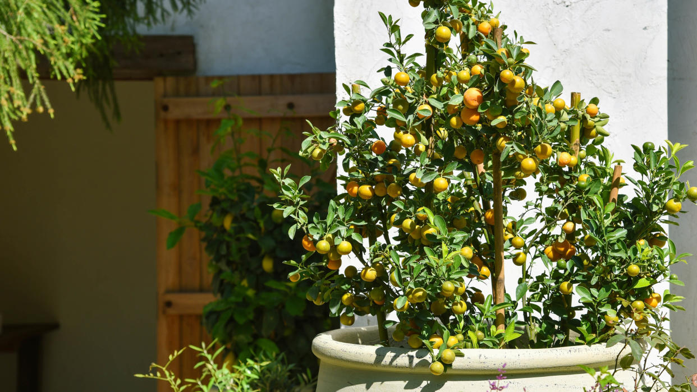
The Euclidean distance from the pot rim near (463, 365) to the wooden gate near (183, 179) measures 6.8 feet.
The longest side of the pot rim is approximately 2.1 feet.
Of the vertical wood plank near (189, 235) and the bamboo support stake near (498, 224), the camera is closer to the bamboo support stake.
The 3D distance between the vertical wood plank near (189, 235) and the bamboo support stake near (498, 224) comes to 6.3 feet.
